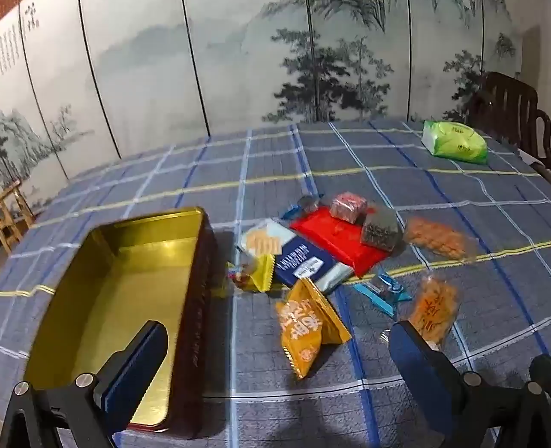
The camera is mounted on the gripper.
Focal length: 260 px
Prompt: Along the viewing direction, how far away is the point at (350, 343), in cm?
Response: Close to 19.5 cm.

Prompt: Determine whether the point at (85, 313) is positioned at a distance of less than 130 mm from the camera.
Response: No

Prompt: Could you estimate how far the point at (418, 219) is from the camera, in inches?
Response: The depth is 11.4 in.

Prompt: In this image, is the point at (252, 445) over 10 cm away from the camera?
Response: Yes

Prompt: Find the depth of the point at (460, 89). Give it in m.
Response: It's roughly 1.036 m from the lens.

